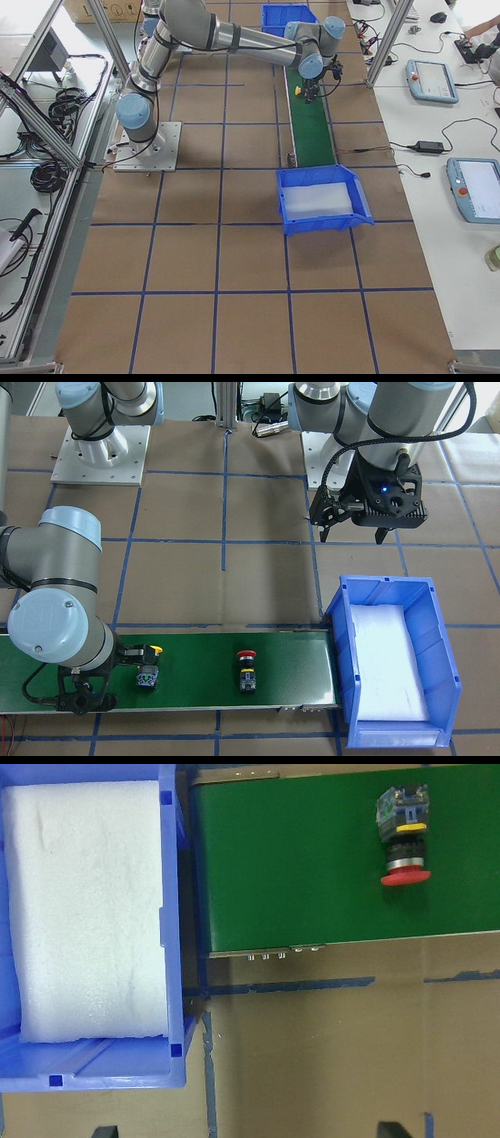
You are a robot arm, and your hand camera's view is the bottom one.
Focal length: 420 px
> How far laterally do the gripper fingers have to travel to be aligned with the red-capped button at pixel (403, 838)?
15.1 centimeters right
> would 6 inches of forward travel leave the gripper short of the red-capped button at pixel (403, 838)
yes
